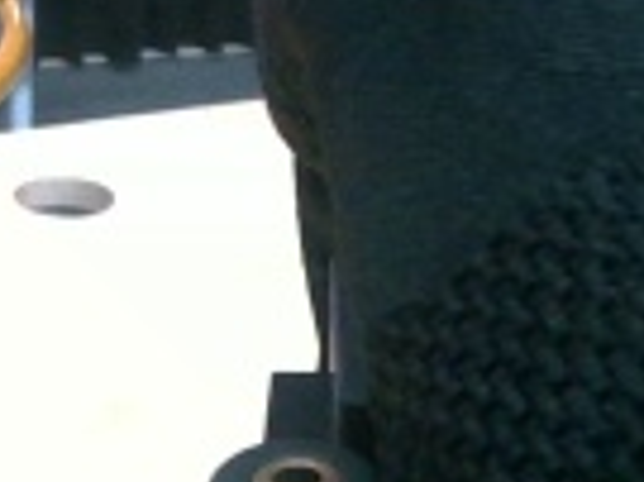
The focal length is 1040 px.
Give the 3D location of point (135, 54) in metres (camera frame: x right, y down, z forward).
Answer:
(-0.443, -0.442, 2.487)

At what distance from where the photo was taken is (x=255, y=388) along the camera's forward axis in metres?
0.392

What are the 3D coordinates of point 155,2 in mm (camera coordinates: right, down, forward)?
(-393, -560, 2457)

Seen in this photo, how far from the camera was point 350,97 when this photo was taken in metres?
0.080

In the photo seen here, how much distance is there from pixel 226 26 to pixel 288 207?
214.6cm

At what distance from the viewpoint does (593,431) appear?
0.203 feet

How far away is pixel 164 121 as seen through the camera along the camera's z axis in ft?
2.058

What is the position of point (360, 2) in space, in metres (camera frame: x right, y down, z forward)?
(0.003, -0.018, 0.079)

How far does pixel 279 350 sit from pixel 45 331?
93 millimetres

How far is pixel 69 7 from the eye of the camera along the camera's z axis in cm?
232.5

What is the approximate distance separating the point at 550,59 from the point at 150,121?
22.45 inches

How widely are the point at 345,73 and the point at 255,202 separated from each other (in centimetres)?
46.5

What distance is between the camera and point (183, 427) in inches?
14.37

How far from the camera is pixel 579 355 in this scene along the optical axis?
0.208 ft

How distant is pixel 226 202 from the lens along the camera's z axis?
53.9 centimetres

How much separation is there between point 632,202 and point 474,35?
1.7cm

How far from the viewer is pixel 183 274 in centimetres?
46.4
